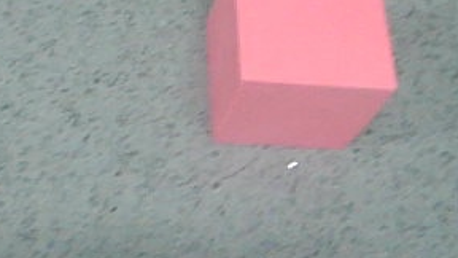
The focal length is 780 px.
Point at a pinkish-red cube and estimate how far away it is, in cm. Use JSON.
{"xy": [299, 51], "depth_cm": 29.0}
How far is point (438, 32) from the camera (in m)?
0.38
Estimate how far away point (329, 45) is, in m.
0.29
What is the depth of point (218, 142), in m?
0.33
